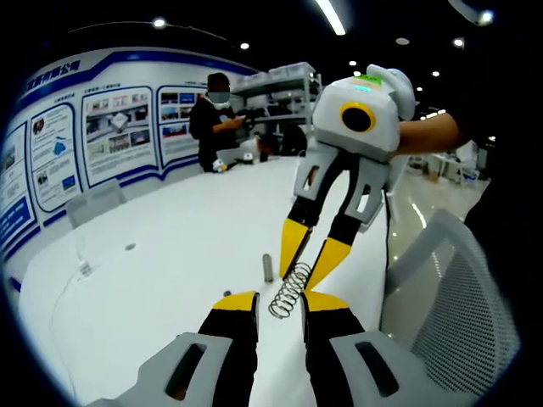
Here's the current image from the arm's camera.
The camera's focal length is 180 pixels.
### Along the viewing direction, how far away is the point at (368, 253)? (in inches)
Somewhere near 13.7 in.

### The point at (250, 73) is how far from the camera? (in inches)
Close to 109.3 in.

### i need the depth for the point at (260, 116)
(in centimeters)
It's 223.1 cm away.

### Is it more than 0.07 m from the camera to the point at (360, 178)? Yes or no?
yes

